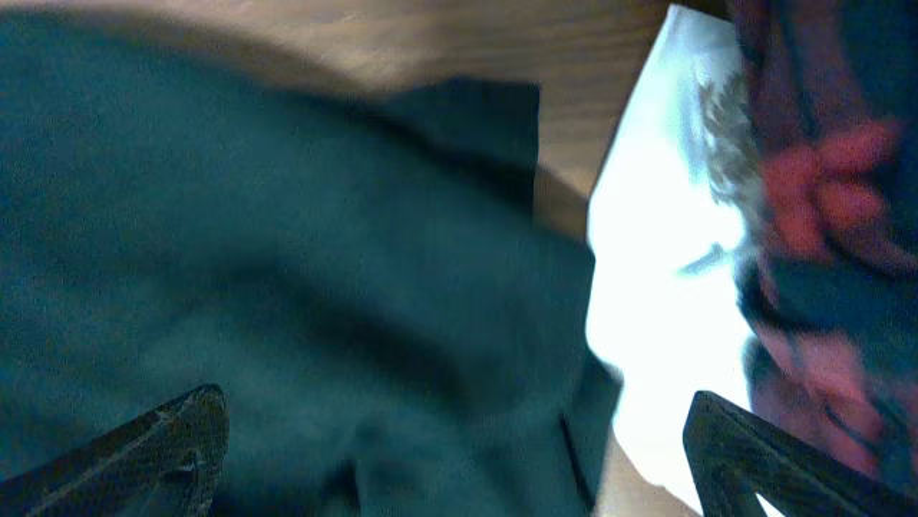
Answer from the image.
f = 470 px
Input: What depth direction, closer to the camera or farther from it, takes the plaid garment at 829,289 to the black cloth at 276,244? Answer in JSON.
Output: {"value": "farther"}
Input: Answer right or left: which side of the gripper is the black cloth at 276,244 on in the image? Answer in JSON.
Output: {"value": "left"}
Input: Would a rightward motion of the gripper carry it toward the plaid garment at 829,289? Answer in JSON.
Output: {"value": true}
